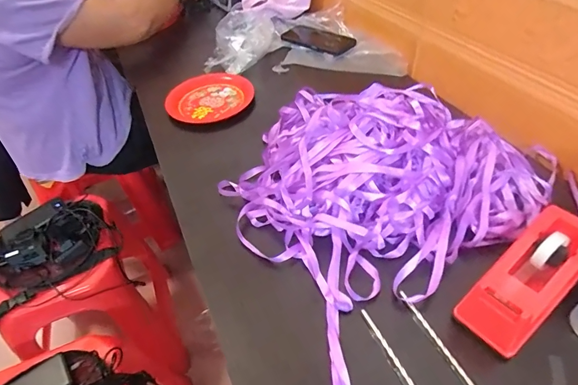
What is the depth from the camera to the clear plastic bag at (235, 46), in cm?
83.9
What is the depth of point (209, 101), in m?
0.735
